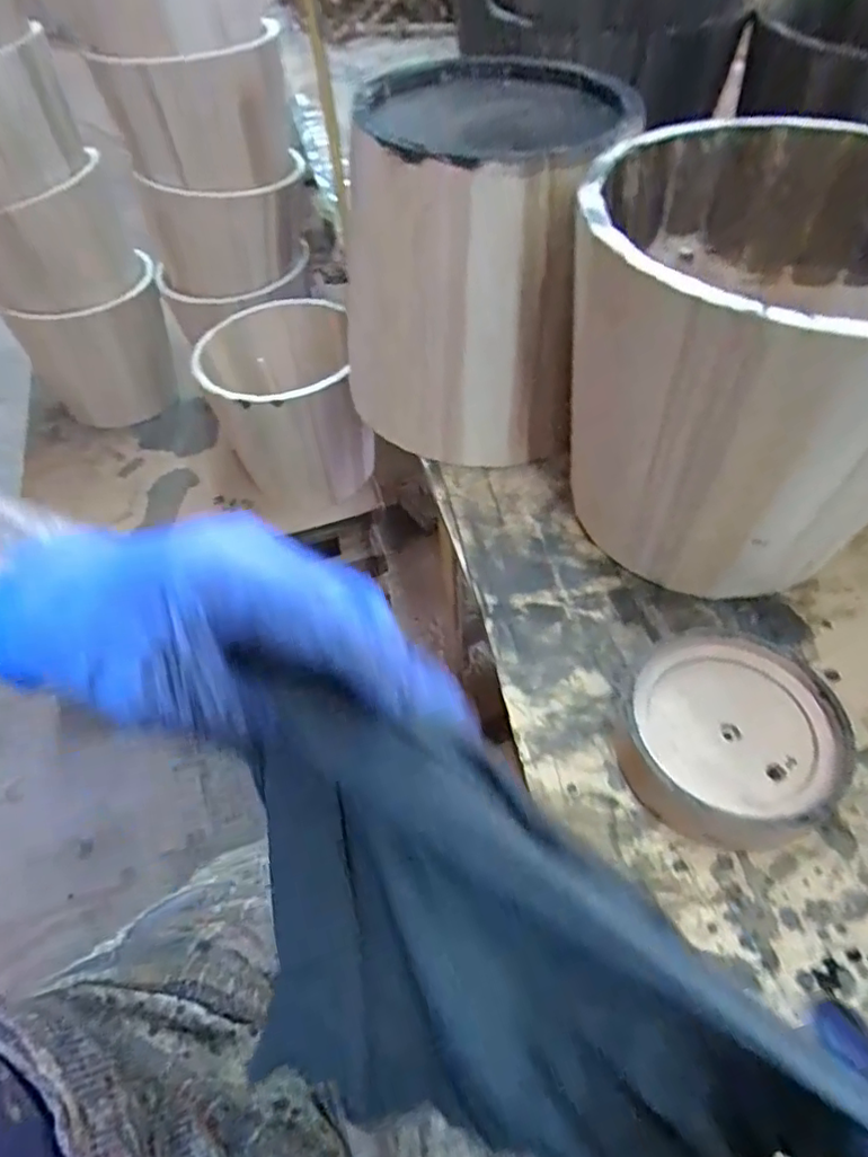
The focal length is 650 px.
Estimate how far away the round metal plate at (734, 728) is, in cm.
33.8
